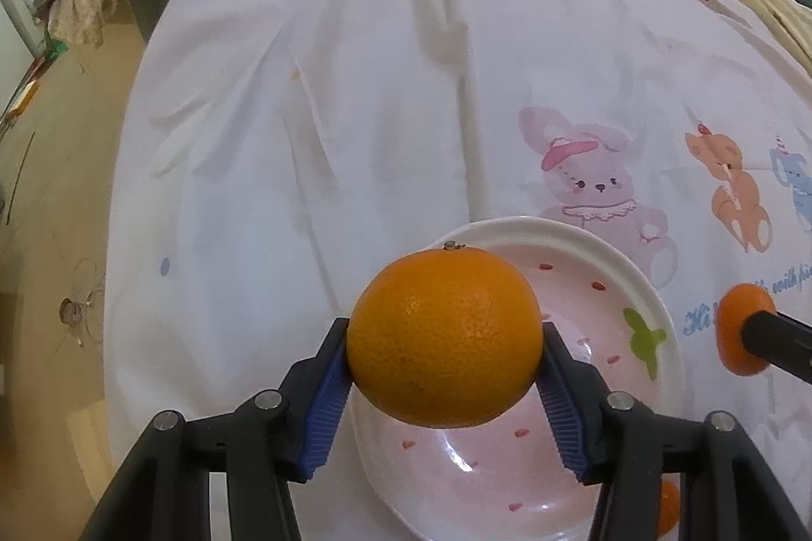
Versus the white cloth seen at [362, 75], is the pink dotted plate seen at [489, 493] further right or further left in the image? Right.
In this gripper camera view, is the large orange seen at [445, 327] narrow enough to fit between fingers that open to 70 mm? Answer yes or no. Yes.
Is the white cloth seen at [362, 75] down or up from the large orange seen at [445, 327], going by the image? Up.
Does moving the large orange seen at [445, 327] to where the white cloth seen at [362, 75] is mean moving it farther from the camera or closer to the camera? Farther.
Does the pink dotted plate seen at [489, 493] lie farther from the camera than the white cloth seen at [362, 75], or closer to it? Closer.
